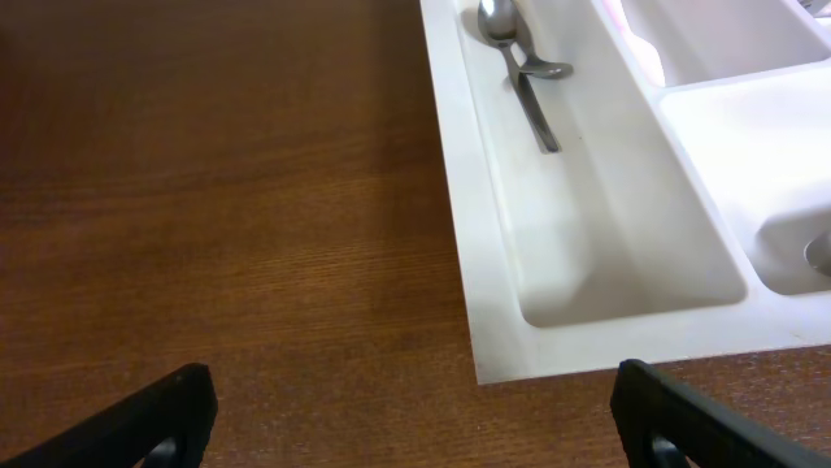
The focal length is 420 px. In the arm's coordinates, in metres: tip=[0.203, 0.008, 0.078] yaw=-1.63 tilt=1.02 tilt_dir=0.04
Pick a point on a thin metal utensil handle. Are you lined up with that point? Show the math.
Thin metal utensil handle: at (521, 82)
Spot straight below the gripper: (448, 433)
Gap right in the picture ≈ 0.052 m
Gap up in the picture ≈ 0.199 m
Picture right, in the arm's axes = (cos(yaw), sin(yaw)) = (cos(-1.63), sin(-1.63)) = (-0.059, -0.998)
Picture up, in the arm's axes = (-sin(yaw), cos(yaw)) = (0.998, -0.059)
Move = gap right * picture right + gap up * picture up = 0.052 * (-0.059, -0.998) + 0.199 * (0.998, -0.059) = (0.196, -0.064) m
New position = tip + move = (0.203, 0.008) + (0.196, -0.064) = (0.399, -0.056) m
Length of the move = sqrt(0.196^2 + (-0.064)^2) = 0.206 m
Lined up (within 0.02 m)? 0.206 >= 0.02, so no
